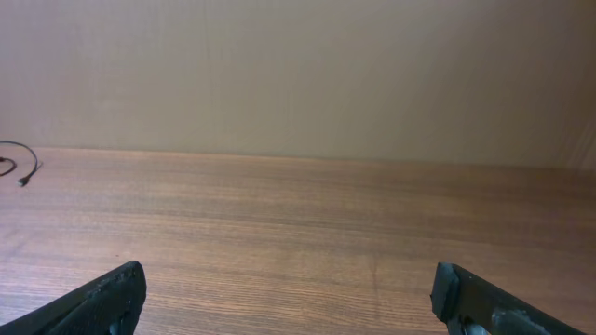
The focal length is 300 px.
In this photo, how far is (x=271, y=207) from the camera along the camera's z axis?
0.463 m

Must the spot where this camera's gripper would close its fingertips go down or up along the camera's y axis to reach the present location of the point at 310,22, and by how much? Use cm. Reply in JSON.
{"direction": "up", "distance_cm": 28.7}

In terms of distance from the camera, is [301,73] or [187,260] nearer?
[187,260]

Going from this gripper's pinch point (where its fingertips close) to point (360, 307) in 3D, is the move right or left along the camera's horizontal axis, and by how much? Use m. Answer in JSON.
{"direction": "right", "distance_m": 0.067}

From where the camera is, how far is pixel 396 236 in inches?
15.93

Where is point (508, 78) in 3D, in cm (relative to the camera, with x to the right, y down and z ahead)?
(38.2, -15.8, 53.4)

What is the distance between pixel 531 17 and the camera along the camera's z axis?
490 millimetres

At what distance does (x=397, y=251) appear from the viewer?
14.89 inches

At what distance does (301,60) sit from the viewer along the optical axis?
555 mm

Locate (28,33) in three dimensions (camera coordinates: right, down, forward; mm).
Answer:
(-514, -258, 577)

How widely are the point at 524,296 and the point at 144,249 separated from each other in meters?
0.437

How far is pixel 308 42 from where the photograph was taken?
1.772 ft

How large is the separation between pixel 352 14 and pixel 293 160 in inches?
11.31

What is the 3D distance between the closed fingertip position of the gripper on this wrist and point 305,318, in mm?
227

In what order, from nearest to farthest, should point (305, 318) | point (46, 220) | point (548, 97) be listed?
1. point (305, 318)
2. point (46, 220)
3. point (548, 97)

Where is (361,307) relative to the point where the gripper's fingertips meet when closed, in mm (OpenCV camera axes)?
(68, 108, 210)

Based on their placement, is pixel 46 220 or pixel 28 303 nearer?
pixel 28 303

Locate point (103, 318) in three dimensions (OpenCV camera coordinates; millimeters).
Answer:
(-48, 38, 74)

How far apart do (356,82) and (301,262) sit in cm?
35.6

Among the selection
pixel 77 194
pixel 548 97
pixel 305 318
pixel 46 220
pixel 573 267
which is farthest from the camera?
pixel 548 97

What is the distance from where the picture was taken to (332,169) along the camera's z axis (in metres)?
0.583

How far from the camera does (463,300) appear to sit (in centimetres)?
8.2

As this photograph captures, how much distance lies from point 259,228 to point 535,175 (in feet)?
1.724

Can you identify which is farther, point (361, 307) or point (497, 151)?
point (497, 151)

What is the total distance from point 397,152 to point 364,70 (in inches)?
7.06

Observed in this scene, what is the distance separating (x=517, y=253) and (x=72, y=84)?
824 millimetres

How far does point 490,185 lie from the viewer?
0.528 meters
